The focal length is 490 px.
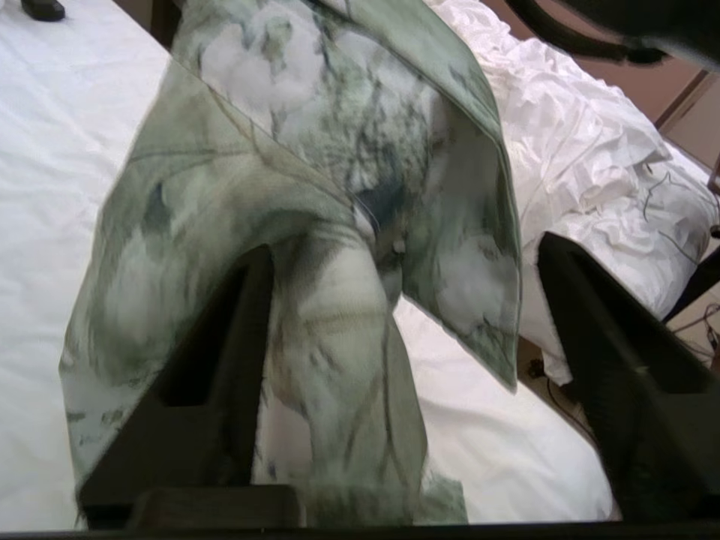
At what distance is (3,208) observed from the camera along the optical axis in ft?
1.797

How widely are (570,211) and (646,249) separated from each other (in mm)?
206

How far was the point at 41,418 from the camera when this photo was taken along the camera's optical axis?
0.422 metres

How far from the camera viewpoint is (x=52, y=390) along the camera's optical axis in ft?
1.444

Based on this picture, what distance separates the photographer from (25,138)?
62.2 centimetres

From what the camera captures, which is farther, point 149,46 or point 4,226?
point 149,46

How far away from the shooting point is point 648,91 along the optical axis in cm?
244.6

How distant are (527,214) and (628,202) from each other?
0.318m

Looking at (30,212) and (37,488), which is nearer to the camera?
(37,488)

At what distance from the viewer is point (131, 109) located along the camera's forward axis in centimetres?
73.7

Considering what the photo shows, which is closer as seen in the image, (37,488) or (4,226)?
(37,488)

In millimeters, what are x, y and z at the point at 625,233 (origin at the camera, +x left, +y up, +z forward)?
(-610, 83, 1108)

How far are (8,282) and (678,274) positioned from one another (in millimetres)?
1296

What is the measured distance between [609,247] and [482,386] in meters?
0.636

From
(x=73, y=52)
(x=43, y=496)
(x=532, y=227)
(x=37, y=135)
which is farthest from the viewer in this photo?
(x=532, y=227)

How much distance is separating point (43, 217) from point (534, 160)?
3.030ft

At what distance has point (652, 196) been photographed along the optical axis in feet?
4.395

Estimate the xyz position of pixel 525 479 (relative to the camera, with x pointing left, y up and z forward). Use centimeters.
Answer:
(-19.3, -24.4, 55.9)

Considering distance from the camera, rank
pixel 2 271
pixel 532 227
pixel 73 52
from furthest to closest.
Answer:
pixel 532 227 → pixel 73 52 → pixel 2 271

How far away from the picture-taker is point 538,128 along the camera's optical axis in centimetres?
111.6

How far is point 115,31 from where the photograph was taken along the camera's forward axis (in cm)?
86.1

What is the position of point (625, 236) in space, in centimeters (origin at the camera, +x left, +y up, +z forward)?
(-61.0, 7.6, 110.8)

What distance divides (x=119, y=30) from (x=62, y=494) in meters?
0.798
